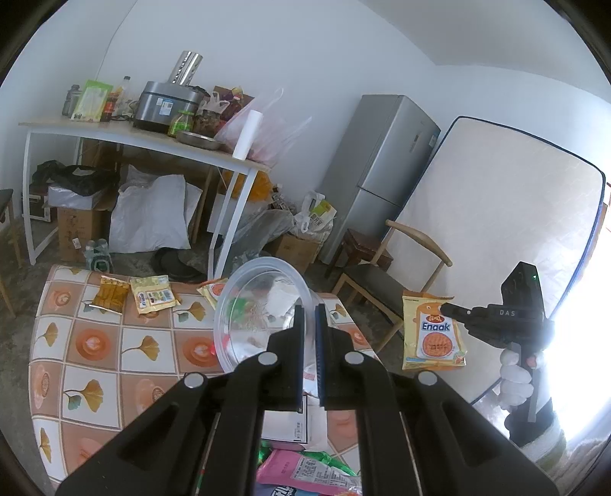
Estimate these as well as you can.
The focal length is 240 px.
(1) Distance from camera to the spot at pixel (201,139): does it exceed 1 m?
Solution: No.
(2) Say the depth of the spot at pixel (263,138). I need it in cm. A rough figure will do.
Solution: Approx. 77 cm.
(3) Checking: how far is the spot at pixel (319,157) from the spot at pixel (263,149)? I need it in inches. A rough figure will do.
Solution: Approx. 58 in.
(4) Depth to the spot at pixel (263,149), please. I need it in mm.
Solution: Approx. 803 mm.
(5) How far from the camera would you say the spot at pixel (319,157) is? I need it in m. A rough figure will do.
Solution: Approx. 2.13 m.
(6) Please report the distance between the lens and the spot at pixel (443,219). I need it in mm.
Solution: Approx. 1499 mm.
